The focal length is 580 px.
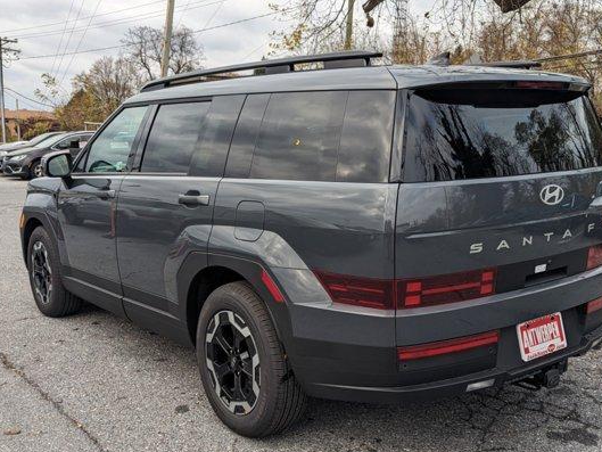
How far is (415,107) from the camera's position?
2379 mm

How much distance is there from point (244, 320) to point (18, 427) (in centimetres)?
137

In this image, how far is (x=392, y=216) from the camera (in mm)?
2239

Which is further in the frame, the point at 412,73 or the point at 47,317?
the point at 47,317

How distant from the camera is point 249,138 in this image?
2.99m

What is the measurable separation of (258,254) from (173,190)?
88cm

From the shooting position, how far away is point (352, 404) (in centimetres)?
329

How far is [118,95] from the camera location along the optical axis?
64323 mm

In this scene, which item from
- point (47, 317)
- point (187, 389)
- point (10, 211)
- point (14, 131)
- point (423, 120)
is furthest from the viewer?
point (14, 131)

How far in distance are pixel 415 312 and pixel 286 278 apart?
595mm

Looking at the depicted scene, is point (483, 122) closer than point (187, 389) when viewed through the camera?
Yes

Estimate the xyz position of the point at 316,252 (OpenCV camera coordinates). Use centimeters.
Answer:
(7, 11, 245)

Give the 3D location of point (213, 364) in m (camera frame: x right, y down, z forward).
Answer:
(-0.46, 0.73, 3.05)

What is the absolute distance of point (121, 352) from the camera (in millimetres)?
4148

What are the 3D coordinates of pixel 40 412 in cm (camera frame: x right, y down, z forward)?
(-144, 103, 324)

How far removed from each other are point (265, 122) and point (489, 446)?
1.95m

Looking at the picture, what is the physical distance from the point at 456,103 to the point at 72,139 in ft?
62.0

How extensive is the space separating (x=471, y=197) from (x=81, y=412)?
2.40 meters

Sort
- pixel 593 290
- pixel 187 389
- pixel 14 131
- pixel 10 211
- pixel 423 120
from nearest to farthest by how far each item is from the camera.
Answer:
pixel 423 120, pixel 593 290, pixel 187 389, pixel 10 211, pixel 14 131

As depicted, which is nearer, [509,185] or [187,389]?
[509,185]

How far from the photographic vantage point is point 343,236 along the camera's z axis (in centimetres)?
236

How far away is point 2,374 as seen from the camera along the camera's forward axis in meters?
3.78

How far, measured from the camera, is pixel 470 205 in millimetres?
2327
